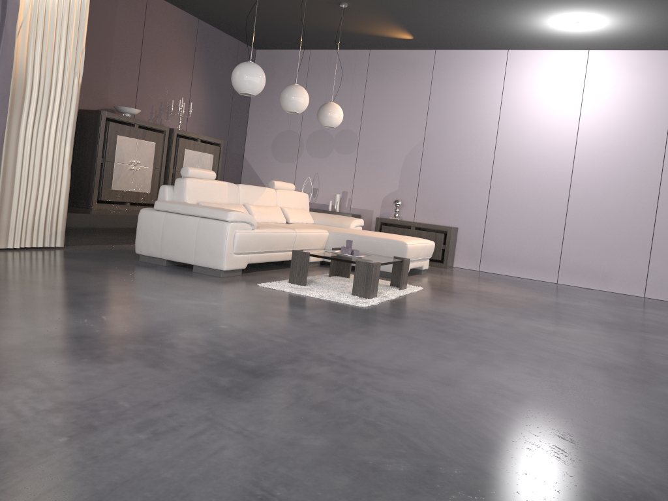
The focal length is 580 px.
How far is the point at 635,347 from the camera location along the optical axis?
3764 mm

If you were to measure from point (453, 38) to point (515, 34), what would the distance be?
82cm

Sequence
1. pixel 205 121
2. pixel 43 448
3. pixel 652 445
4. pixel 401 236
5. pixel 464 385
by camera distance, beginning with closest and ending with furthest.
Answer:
pixel 43 448 < pixel 652 445 < pixel 464 385 < pixel 401 236 < pixel 205 121

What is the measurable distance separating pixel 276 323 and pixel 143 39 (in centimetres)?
532

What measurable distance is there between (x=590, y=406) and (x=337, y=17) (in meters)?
6.02

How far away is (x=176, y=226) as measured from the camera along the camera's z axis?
470 centimetres

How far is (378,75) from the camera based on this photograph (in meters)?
8.52

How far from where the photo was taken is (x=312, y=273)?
552cm

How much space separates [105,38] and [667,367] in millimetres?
6370

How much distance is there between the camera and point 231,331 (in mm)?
2885

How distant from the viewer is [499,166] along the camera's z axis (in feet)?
25.5

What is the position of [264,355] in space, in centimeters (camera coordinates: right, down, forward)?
(-30, 58, 252)

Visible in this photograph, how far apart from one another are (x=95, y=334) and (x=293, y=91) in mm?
3812

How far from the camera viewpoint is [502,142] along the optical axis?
7754 millimetres

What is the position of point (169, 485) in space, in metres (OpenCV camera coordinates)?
(-0.38, 0.62, 1.35)

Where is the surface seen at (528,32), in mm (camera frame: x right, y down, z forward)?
(2338, -2277, 6961)

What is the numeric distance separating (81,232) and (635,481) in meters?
5.02

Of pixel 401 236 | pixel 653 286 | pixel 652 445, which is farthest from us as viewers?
pixel 653 286

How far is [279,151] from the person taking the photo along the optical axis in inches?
362

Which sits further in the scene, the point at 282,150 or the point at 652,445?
the point at 282,150

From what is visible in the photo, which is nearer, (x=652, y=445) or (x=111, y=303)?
(x=652, y=445)

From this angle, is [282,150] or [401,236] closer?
[401,236]

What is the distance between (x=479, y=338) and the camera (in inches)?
136
